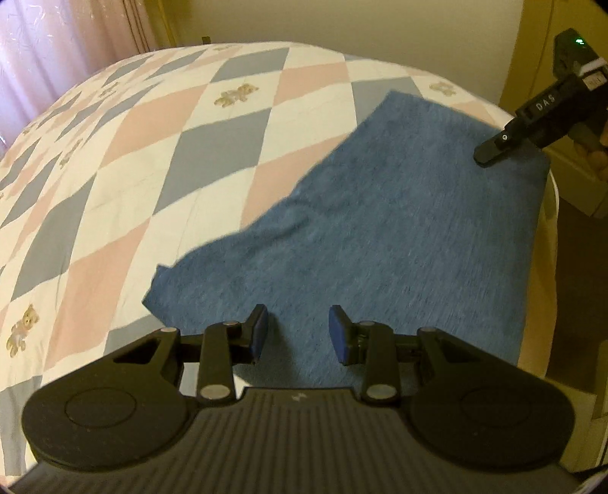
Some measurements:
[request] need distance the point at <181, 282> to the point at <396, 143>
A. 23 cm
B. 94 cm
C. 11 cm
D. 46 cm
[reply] A. 23 cm
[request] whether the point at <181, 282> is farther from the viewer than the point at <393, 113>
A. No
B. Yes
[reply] A. No
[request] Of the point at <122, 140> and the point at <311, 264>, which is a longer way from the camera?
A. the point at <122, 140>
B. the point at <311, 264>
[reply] A. the point at <122, 140>
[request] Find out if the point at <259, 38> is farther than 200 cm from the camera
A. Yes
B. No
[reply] B. No
